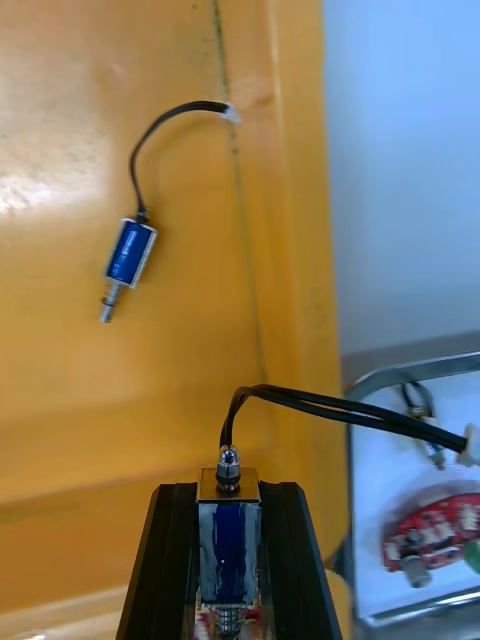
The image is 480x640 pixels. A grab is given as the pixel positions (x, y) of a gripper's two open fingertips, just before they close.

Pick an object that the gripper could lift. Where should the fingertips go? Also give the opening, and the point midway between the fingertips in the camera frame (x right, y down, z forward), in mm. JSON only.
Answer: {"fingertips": [[87, 250], [162, 281]], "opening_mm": 38, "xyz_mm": [-51, -21, 191]}

